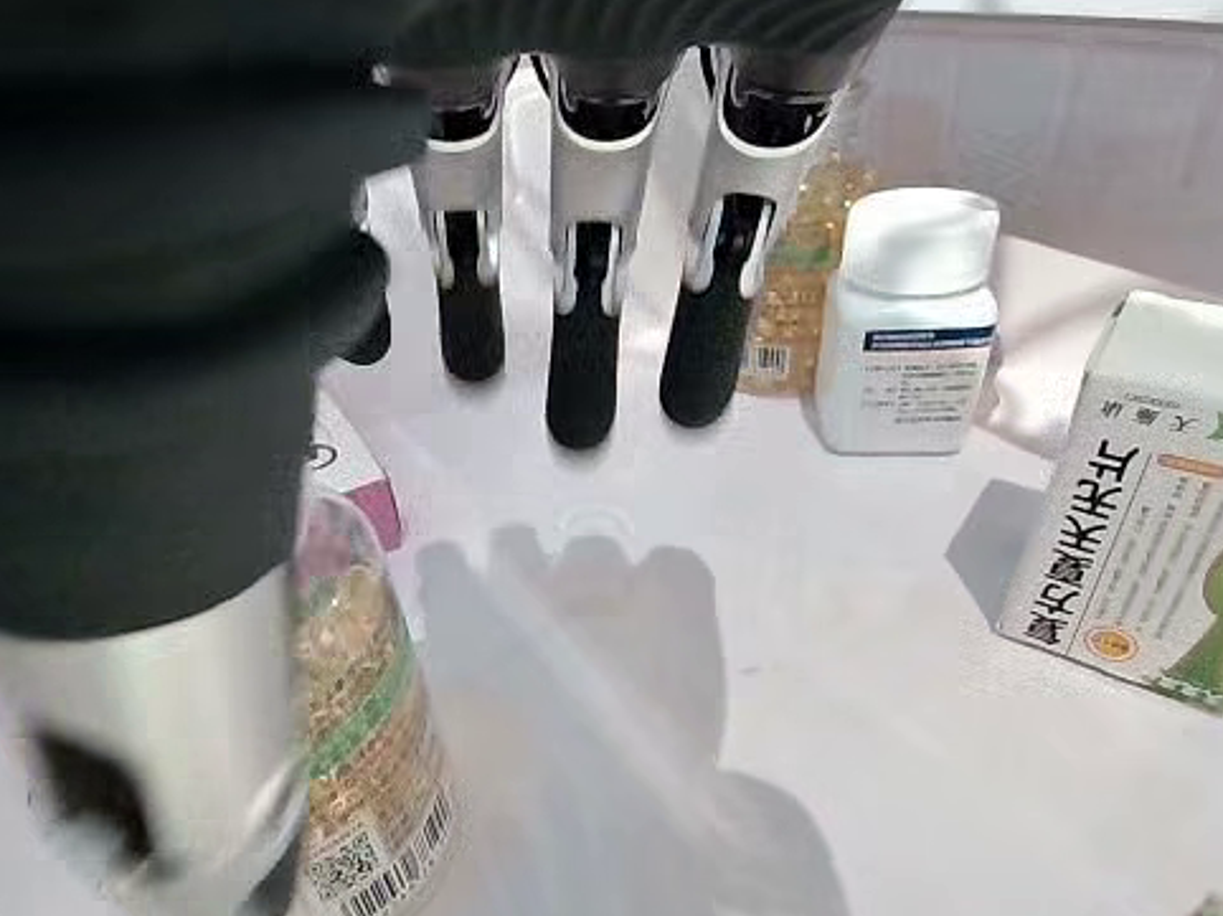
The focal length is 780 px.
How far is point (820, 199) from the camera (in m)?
0.237
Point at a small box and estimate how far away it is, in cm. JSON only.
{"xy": [1173, 496], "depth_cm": 14.0}
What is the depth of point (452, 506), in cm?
24.5
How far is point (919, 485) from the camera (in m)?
0.221
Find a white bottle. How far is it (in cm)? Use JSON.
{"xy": [904, 318], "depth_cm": 21.2}
